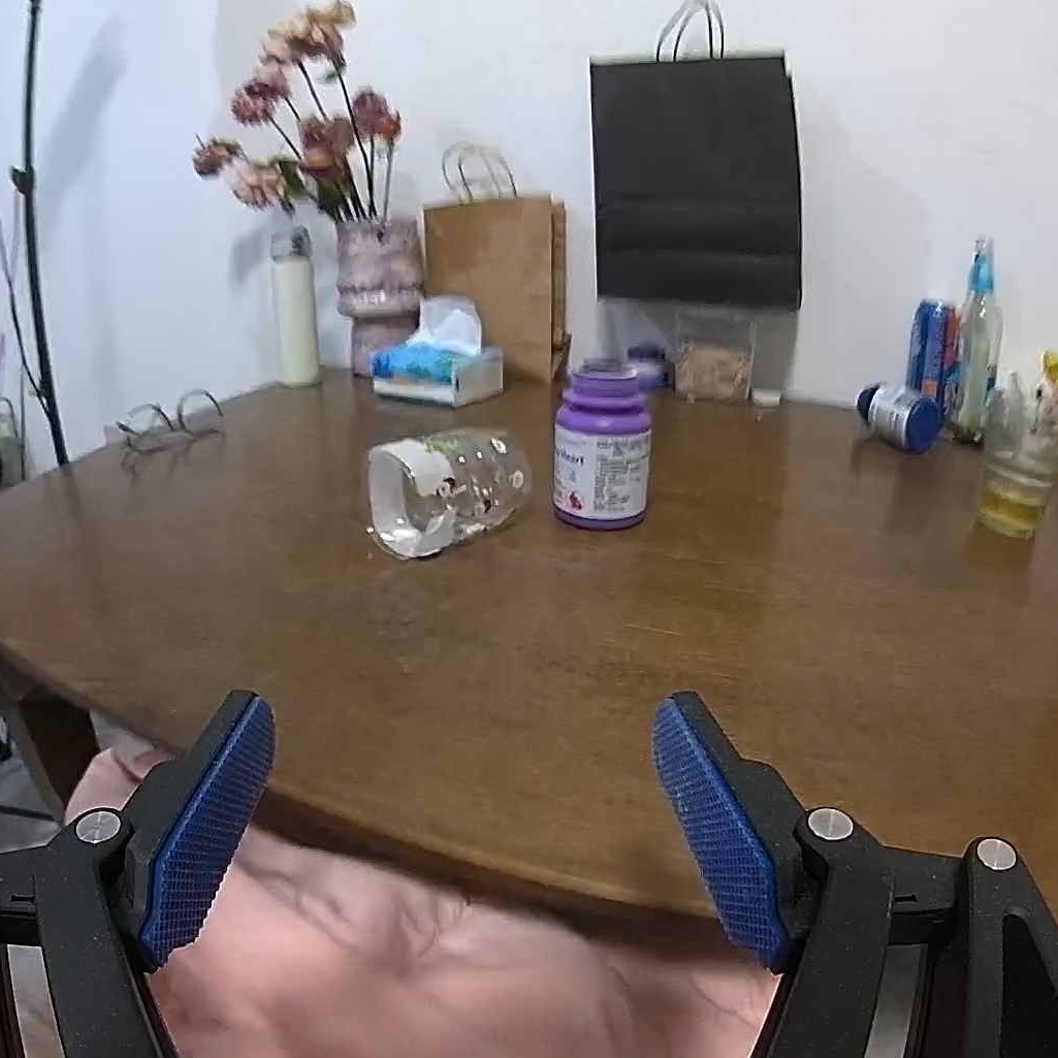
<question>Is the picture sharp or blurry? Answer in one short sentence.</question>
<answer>The picture is somewhat blurry, especially toward the background and edges.</answer>
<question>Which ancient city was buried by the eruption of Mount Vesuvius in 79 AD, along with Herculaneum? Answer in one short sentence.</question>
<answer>The city of Pompeii was buried by the eruption.</answer>
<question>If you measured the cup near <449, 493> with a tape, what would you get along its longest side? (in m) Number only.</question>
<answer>0.106</answer>
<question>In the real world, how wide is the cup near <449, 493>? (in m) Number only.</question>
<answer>0.070</answer>
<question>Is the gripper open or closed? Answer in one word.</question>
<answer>Open</answer>
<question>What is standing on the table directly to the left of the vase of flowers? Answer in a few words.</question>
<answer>A pale, tall bottle</answer>
